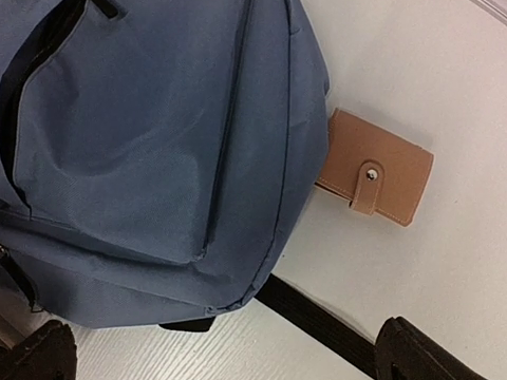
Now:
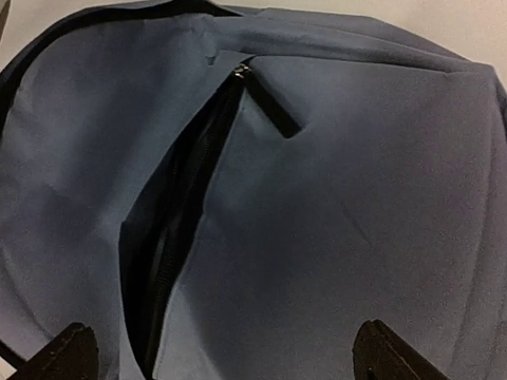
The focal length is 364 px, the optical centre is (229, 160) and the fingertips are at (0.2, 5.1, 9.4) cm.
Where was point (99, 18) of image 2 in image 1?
out of view
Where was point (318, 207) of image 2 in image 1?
[127, 51]
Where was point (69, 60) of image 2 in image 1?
out of view
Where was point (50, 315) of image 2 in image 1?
out of view
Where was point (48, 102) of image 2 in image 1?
out of view
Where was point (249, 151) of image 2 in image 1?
[89, 31]
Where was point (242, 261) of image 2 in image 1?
[74, 83]
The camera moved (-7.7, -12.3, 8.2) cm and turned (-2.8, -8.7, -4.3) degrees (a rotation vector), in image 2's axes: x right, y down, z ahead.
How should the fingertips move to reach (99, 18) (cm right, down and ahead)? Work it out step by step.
Match in image 1: out of view, so can't triangulate
Depth: about 26.2 cm
Right of the camera: about -10.3 cm
Down from the camera: about -11.3 cm
From the fingertips = (right, down, depth) - fingertips = (-10.3, -11.3, 26.2) - (0.2, 5.1, 9.4) = (-10.5, -16.4, 16.8) cm
Would the fingertips close on that exact spot? no
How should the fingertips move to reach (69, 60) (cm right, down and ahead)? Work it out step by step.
Match in image 1: out of view, so can't triangulate
Depth: about 26.8 cm
Right of the camera: about -12.9 cm
Down from the camera: about -8.1 cm
From the fingertips = (right, down, depth) - fingertips = (-12.9, -8.1, 26.8) - (0.2, 5.1, 9.4) = (-13.1, -13.2, 17.4) cm
Would the fingertips close on that exact spot? no
